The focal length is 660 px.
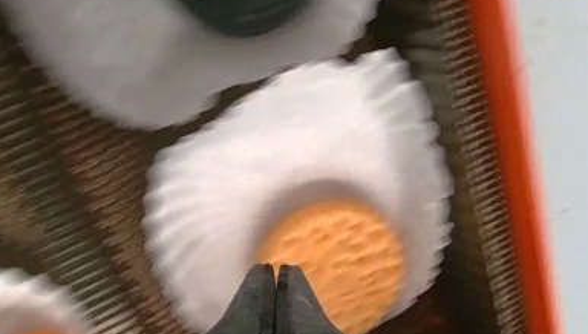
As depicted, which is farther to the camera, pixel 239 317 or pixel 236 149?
pixel 236 149

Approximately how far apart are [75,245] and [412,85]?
10.9cm

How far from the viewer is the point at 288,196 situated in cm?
19.5

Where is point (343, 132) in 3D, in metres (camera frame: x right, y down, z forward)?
(0.015, -0.010, 0.197)

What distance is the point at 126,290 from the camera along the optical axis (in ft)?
0.600

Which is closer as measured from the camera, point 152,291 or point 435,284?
point 152,291

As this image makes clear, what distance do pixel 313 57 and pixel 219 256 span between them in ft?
0.207

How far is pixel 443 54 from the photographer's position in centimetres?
20.2

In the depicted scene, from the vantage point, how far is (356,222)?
20.0 centimetres

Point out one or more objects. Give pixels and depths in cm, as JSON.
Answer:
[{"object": "orange cookie", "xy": [340, 264], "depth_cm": 20.1}]

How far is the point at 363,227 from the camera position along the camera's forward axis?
20.2 centimetres

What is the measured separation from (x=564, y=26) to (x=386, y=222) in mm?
96

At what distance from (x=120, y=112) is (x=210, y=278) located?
5.4cm

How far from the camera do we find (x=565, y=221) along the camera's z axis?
25.5cm

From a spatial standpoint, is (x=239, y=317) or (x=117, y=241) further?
(x=117, y=241)

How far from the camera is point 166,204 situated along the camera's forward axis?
182mm

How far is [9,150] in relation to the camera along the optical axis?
16.5 centimetres

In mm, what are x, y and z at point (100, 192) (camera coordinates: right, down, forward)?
(-52, 7, 175)
